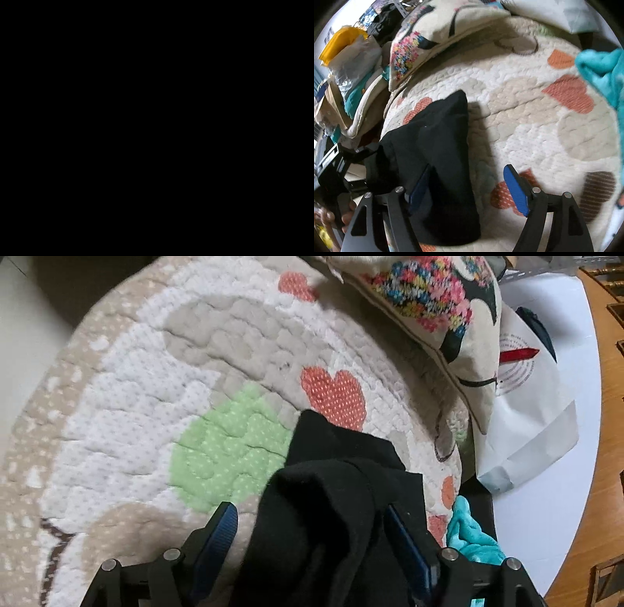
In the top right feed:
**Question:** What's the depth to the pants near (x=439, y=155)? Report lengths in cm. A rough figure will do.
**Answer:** About 13 cm.

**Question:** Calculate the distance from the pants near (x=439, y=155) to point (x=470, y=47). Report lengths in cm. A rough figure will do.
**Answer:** About 30 cm.

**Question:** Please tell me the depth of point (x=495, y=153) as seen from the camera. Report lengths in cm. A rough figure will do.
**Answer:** About 15 cm.

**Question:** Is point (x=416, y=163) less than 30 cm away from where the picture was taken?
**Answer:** Yep.

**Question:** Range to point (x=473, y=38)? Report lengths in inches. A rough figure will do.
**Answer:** About 10 in.

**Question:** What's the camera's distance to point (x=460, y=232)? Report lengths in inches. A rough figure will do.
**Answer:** About 4 in.

